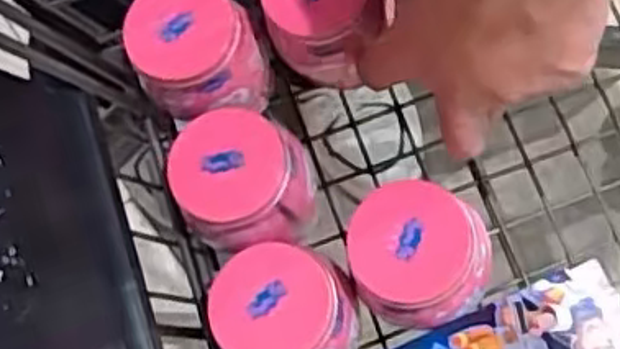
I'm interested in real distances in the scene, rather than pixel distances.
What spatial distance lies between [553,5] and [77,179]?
0.190 metres

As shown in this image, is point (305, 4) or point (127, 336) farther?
point (305, 4)

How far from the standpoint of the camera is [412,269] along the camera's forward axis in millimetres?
402

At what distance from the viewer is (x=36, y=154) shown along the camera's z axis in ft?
1.177

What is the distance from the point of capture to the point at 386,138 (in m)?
0.879

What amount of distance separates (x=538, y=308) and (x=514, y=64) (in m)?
0.122

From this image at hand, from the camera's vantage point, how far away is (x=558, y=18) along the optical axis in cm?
32.1

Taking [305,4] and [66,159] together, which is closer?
[66,159]

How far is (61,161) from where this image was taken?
368 mm

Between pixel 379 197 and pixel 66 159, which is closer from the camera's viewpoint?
pixel 66 159

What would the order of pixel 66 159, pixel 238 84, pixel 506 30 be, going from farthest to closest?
pixel 238 84 → pixel 66 159 → pixel 506 30

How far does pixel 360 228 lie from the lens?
1.349 ft

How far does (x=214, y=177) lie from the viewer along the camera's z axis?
1.428 feet

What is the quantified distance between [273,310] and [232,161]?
0.238 feet

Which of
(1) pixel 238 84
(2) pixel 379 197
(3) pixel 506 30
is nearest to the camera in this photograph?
(3) pixel 506 30

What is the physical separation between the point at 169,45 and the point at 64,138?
10.3cm

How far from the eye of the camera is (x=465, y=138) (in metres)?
0.405

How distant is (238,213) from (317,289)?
54 millimetres

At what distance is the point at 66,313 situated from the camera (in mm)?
334

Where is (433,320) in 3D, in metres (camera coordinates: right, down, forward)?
(0.056, 0.065, 0.419)

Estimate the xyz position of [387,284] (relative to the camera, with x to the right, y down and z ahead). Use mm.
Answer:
(34, 47, 403)

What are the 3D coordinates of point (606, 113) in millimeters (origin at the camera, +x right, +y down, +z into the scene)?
(286, -59, 886)

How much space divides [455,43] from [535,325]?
0.465 ft
